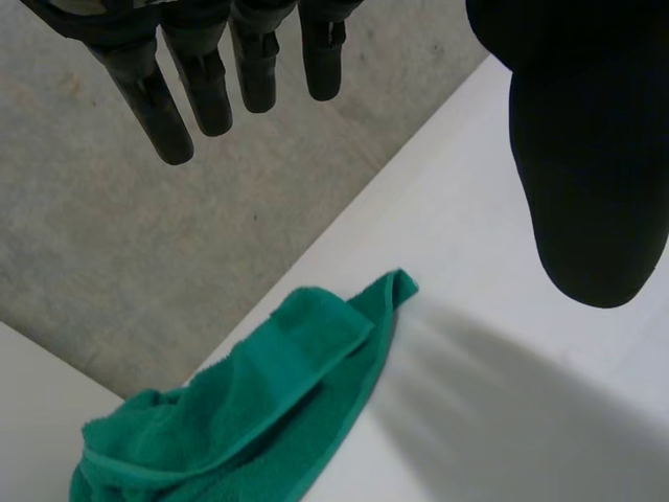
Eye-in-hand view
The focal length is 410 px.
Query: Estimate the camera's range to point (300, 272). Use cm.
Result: 63.5
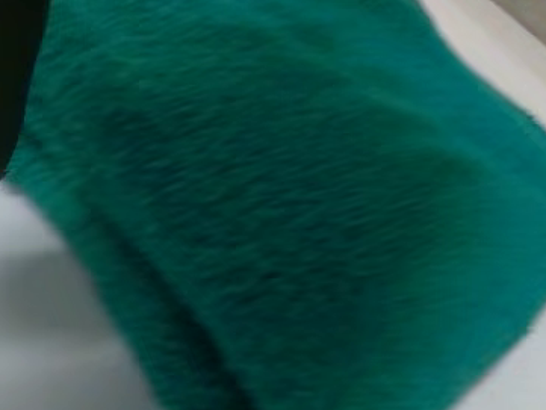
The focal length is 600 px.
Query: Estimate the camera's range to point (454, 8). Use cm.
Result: 55.4
